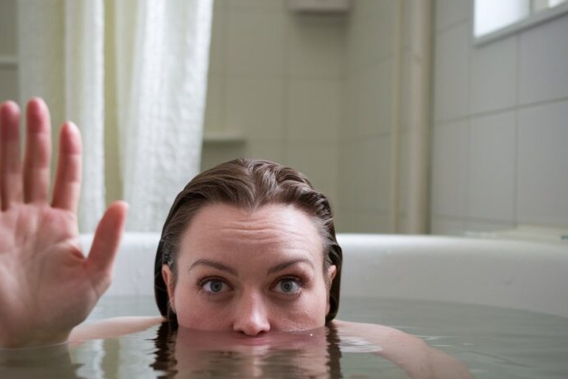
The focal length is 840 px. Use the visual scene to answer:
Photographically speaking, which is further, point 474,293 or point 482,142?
point 482,142

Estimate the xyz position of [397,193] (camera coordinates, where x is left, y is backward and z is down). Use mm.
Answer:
(-377, -2810, 14)

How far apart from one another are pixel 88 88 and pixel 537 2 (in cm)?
120

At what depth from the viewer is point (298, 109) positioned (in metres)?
3.47

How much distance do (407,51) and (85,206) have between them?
120 centimetres

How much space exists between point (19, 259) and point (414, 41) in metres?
1.93

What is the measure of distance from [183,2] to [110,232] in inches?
62.2

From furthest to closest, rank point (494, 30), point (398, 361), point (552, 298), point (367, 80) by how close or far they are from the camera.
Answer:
point (367, 80) > point (494, 30) > point (552, 298) > point (398, 361)

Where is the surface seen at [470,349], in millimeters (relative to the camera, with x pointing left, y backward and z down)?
(-257, -1166, 221)

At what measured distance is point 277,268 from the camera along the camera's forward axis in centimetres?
107

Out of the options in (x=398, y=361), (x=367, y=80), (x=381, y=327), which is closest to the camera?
(x=398, y=361)

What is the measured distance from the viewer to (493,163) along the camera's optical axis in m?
2.23

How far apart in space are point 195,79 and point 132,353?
1403 millimetres

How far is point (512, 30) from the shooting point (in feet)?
6.94

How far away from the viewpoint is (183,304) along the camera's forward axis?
112 centimetres

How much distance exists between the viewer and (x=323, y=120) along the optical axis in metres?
3.50

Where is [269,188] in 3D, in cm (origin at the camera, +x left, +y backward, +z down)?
(2, -118, 0)

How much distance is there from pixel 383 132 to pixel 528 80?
97 centimetres

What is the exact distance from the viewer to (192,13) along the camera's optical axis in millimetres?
2368

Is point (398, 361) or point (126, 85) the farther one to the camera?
point (126, 85)

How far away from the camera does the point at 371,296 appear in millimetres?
1836

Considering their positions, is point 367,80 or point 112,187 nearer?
point 112,187

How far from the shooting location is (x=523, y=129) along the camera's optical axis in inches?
81.5
